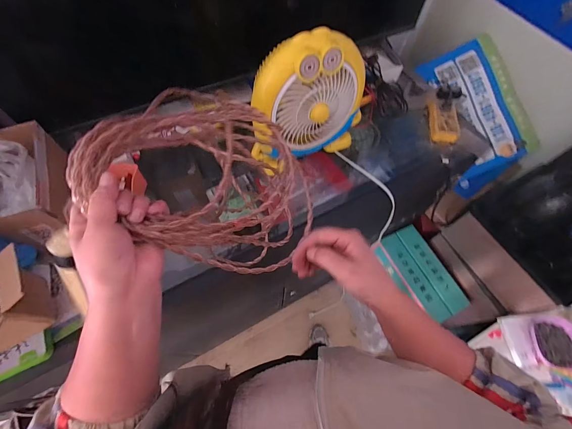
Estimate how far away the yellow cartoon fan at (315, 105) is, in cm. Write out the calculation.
Edges: (307, 30), (307, 155)
Actual size ≈ 25.2 cm
Apparent size = 155 - 30 = 125 px
Focal length ≈ 280 px
Depth = focal length × actual size / apparent size = 280 × 25.2 / 125 = 56.4 cm
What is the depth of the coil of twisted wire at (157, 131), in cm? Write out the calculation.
Edges: (74, 144), (312, 223)
Actual size ≈ 32.5 cm
Apparent size = √((312 - 74)² + (223 - 144)²) = 251 px
Depth = focal length × actual size / apparent size = 280 × 32.5 / 251 = 36.3 cm
